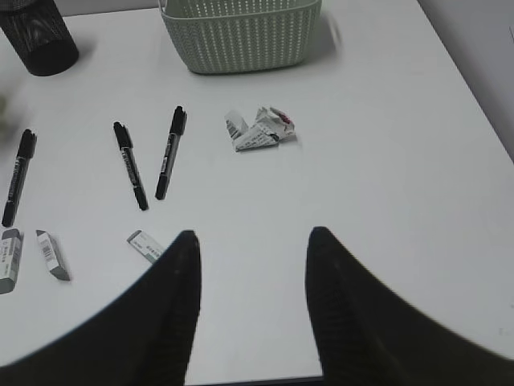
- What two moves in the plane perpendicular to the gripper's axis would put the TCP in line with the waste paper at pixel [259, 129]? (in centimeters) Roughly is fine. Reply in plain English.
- To line the gripper up with the waste paper at pixel [259, 129] in its own frame, it should move 1 centimeter right and 6 centimeters down.
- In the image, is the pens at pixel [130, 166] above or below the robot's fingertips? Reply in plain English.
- The pens at pixel [130, 166] appears above the robot's fingertips in the image.
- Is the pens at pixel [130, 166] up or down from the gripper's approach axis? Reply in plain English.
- For pointing at the pens at pixel [130, 166], the required vertical shift in the gripper's own frame is down.
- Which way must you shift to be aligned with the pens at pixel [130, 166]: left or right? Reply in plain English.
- To line up with the pens at pixel [130, 166], the gripper must shift left.
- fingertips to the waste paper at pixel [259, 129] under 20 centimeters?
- no
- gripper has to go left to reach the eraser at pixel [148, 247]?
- yes
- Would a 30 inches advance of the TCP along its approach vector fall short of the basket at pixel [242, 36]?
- no
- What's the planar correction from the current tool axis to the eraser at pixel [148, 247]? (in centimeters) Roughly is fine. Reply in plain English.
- To center the eraser at pixel [148, 247] on the tool axis, the gripper moves 9 centimeters left and 14 centimeters down.
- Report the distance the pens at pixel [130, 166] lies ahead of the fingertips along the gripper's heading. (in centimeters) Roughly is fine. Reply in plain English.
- The approach-axis offset between the TCP and the pens at pixel [130, 166] is 30 centimeters.
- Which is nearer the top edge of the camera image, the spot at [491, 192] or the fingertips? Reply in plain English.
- The spot at [491, 192] is closer to the top edge than the fingertips.
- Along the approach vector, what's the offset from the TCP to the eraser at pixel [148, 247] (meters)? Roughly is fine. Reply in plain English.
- For the fingertips to be even with the eraser at pixel [148, 247], the arm must advance 0.21 meters.
